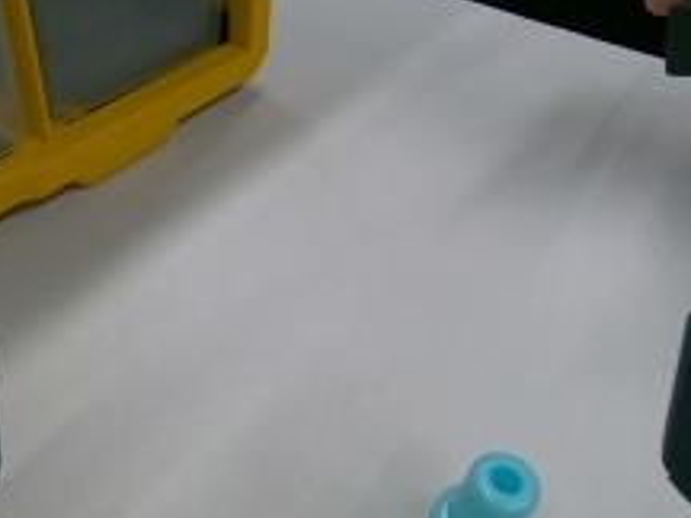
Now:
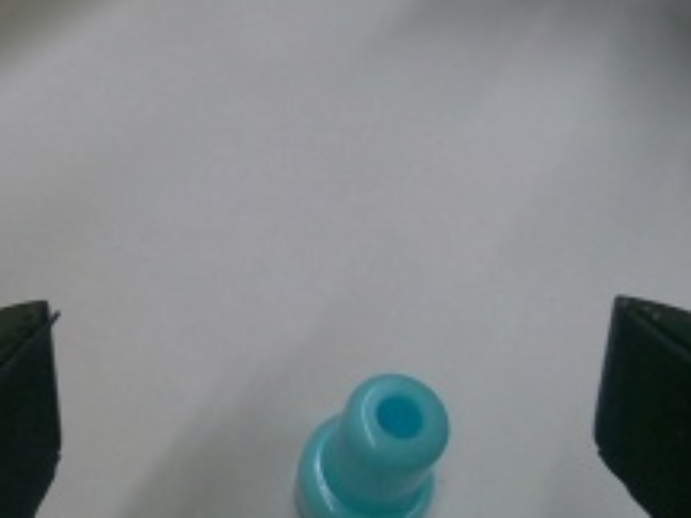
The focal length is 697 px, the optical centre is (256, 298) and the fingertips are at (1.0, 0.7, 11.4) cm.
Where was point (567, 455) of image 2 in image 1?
[648, 510]
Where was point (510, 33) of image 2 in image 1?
[572, 194]
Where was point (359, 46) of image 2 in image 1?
[453, 206]
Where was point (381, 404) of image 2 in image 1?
[493, 471]
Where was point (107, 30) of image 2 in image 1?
[258, 196]
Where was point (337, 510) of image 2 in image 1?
out of view
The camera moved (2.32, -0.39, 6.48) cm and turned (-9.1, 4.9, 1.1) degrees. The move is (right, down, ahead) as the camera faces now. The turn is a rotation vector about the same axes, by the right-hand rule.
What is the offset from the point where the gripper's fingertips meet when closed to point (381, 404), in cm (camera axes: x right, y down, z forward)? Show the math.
In image 1: (493, 471)
Lens distortion: small
Without the rotation = (493, 471) rotated by (9.1, -4.9, -1.1) degrees = (425, 350)
Parallax in y = 350 - 404 = -54 px
Pixels from centre = 350 - 298 = 52 px
Depth = (focal length · move down - pixels from centre · move ahead) / parallax = (697 · (-0.39) - 52 · 6.48) / (-54) = (-271.83 - 336.96) / (-54) = -608.79 / (-54) = 11.3 cm
Right of the camera = (x - centre x) · depth / focal length = (381 - 256) · 11.3 / 697 = 2.0 cm
Down from the camera = (y - centre y) · depth / focal length = (404 - 298) · 11.3 / 697 = 1.7 cm
Offset = (right, down, depth) - fingertips = (2.0, 1.7, 11.3) - (1.0, 0.7, 11.4) = (1.0, 1.0, -0.1) cm
Between the fingers? yes
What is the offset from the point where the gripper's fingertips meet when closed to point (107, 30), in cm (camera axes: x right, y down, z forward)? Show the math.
In image 1: (258, 196)
Lens distortion: small
Without the rotation = (258, 196) rotated by (9.1, -4.9, -1.1) degrees = (194, 79)
Parallax in x = 194 - 107 = 87 px
Pixels from centre = 194 - 256 = -62 px
Depth = (focal length · move right - pixels from centre · move ahead) / parallax = (697 · 2.32 - (-62) · 6.48) / 87 = (1617.04 - (-401.76)) / 87 = 2018.8 / 87 = 23.2 cm
Right of the camera = (x - centre x) · depth / focal length = (107 - 256) · 23.2 / 697 = -5.0 cm
Down from the camera = (y - centre y) · depth / focal length = (30 - 298) · 23.2 / 697 = -8.9 cm
Offset = (right, down, depth) - fingertips = (-5.0, -8.9, 23.2) - (1.0, 0.7, 11.4) = (-6.0, -9.6, 11.8) cm
Between the fingers? no
